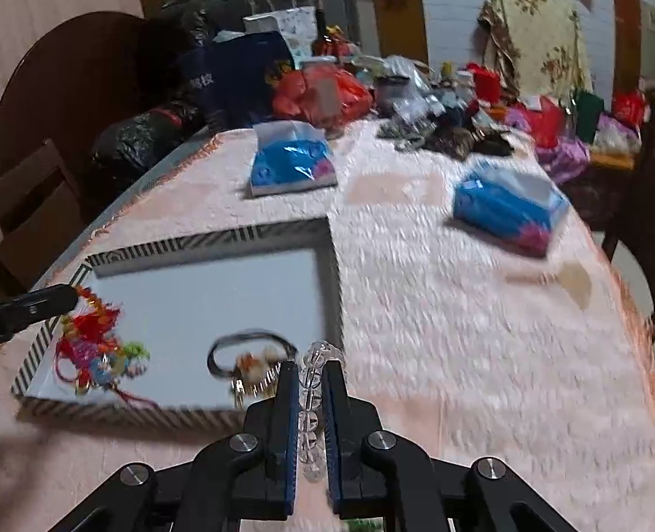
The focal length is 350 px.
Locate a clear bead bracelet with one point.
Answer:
[313,380]

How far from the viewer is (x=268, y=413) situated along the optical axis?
89mm

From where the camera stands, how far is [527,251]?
358 millimetres

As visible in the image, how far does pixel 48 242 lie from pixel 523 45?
305.5 cm

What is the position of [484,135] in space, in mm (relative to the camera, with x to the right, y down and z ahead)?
(293, -242, 579)

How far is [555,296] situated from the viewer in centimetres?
30.3

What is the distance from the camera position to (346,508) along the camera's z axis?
2.46 inches

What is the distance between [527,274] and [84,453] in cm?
46.0

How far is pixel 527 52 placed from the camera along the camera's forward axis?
6.638 feet

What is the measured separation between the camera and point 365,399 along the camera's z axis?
0.824 feet

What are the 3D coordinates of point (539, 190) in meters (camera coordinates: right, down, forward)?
(0.237, -0.085, 0.336)

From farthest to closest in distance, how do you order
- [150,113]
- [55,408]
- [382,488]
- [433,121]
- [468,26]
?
[468,26] > [150,113] > [433,121] > [55,408] > [382,488]

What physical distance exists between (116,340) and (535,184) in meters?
0.488

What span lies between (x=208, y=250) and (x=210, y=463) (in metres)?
0.364

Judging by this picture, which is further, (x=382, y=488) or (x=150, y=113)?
(x=150, y=113)

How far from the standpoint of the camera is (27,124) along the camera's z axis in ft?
2.284

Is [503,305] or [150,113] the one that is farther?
[150,113]

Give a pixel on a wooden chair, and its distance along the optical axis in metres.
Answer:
(19, 214), 0.660 metres

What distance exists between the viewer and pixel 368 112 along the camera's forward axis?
80.0 centimetres
